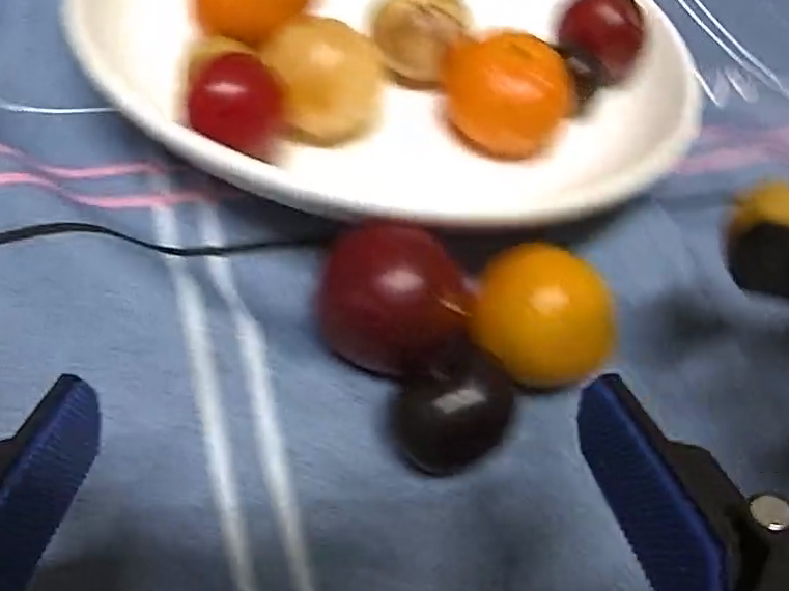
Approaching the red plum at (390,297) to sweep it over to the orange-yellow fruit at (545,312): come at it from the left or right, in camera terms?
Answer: left
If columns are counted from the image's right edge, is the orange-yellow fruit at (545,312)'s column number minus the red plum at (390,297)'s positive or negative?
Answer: negative
